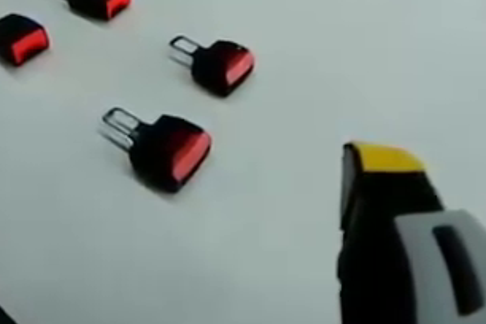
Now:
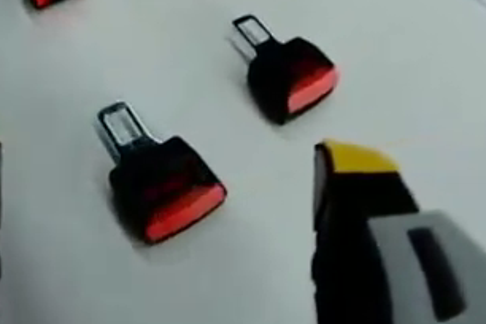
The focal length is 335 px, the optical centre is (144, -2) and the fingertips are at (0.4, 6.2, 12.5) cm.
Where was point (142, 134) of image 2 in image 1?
[138, 121]
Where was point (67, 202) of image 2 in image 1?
[98, 184]
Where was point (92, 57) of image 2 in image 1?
[75, 89]
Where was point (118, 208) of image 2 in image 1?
[138, 175]
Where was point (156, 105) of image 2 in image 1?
[135, 104]
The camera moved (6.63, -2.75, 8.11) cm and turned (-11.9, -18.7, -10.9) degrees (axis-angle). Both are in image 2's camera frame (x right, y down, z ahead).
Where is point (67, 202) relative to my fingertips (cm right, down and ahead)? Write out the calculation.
Match in image 1: (98, 184)
Lens distortion: noticeable, but triangulation still works here
Without the rotation = (98, 184) rotated by (11.9, 18.7, 10.9) degrees = (182, 100)
Disparity in x = 182 - 67 = 115 px
Pixels from centre = 182 - 144 = 38 px
Depth = (focal length * move right - pixels from centre * move ahead) / disparity = (335 * 6.63 - 38 * 8.11) / 115 = (2221.05 - 308.18) / 115 = 1912.87 / 115 = 16.6 cm
Right of the camera: about -4.5 cm
Down from the camera: about 11.9 cm
Offset = (right, down, depth) - fingertips = (-4.5, 11.9, 16.6) - (0.4, 6.2, 12.5) = (-4.9, 5.7, 4.1) cm
Would the fingertips close on that exact spot? no
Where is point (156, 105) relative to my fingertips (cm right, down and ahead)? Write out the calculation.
Match in image 1: (135, 104)
Lens distortion: small
Without the rotation = (135, 104) rotated by (11.9, 18.7, 10.9) degrees = (231, 40)
Disparity in x = 231 - 156 = 75 px
Pixels from centre = 231 - 144 = 87 px
Depth = (focal length * move right - pixels from centre * move ahead) / disparity = (335 * 6.63 - 87 * 8.11) / 75 = (2221.05 - 705.57) / 75 = 1515.48 / 75 = 20.2 cm
Right of the camera: about 0.7 cm
Down from the camera: about 6.7 cm
Offset = (right, down, depth) - fingertips = (0.7, 6.7, 20.2) - (0.4, 6.2, 12.5) = (0.3, 0.5, 7.7) cm
Would the fingertips close on that exact spot? no
